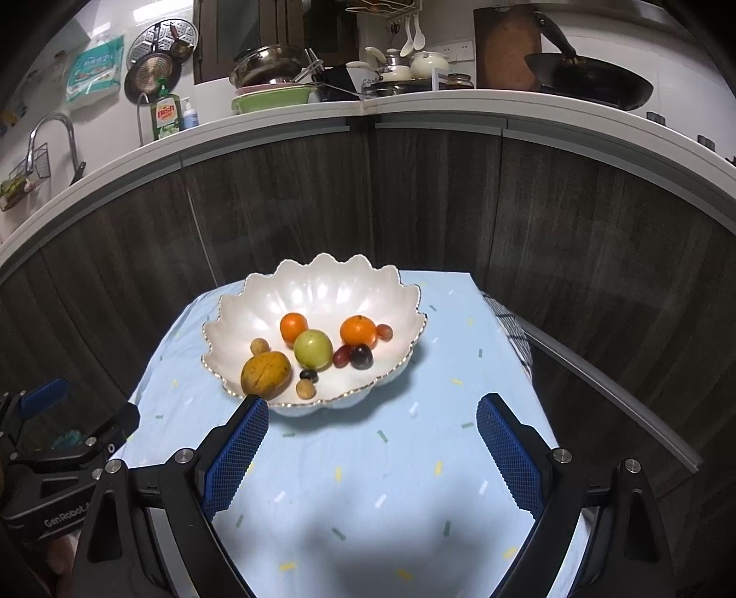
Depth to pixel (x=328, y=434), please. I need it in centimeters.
approximately 27.9 centimeters
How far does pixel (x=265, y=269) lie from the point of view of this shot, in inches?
approximately 25.4 inches
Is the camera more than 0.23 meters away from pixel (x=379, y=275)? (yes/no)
yes
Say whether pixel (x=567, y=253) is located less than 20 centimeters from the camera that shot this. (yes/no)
no
